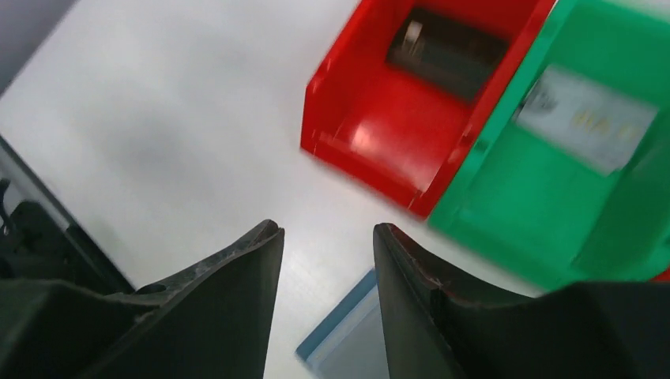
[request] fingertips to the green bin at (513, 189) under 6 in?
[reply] No
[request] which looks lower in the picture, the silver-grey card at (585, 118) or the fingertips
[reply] The fingertips
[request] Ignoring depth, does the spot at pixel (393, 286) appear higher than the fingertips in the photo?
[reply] No
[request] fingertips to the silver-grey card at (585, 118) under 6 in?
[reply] No
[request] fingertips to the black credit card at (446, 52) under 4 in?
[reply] No
